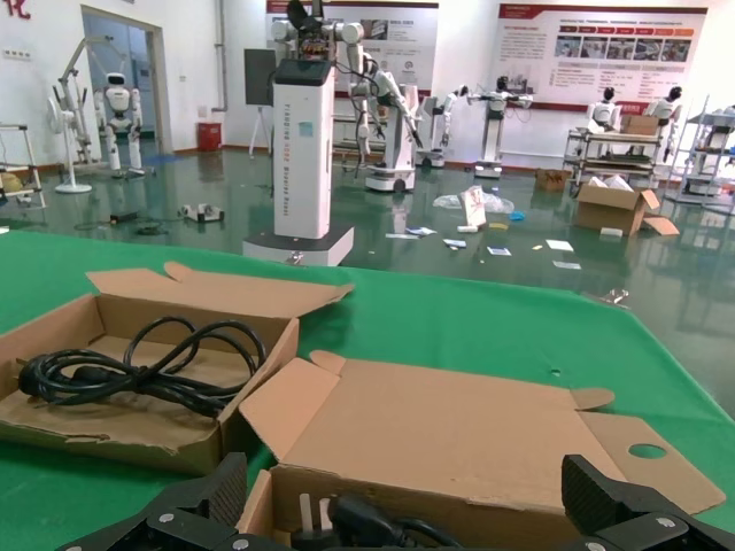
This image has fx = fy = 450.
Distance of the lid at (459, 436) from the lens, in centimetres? ~35.2 centimetres
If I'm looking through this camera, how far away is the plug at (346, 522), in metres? ~0.256 metres
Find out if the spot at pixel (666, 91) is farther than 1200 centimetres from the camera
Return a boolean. false
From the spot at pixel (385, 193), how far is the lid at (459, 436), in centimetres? ~516.9 centimetres
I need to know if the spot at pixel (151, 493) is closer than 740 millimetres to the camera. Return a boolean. true
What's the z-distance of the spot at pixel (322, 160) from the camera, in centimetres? ~247.2 centimetres
